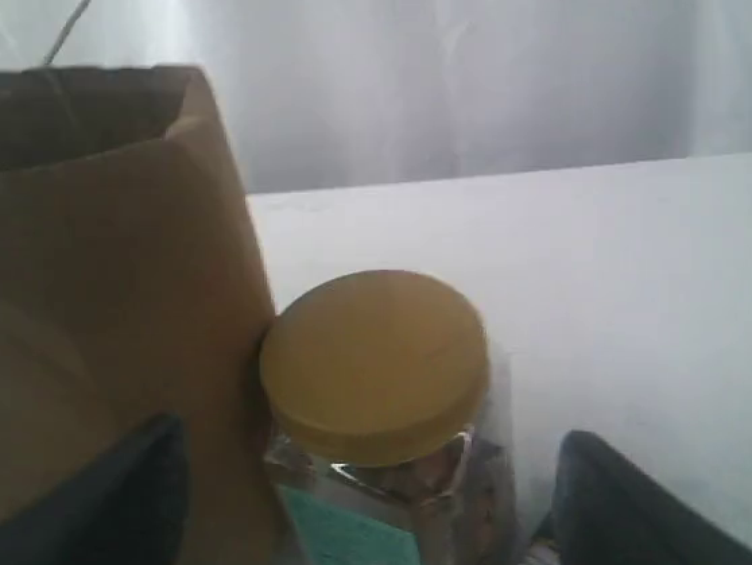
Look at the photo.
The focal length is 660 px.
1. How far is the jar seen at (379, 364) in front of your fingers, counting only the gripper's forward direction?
Still 14.2 cm.
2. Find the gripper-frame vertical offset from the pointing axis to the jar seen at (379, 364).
The gripper should go 4.9 cm down.
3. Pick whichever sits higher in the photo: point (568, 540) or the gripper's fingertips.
The gripper's fingertips are higher in the photo.
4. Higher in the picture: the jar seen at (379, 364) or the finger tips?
The jar seen at (379, 364) is higher in the picture.
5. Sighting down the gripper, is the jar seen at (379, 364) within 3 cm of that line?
No
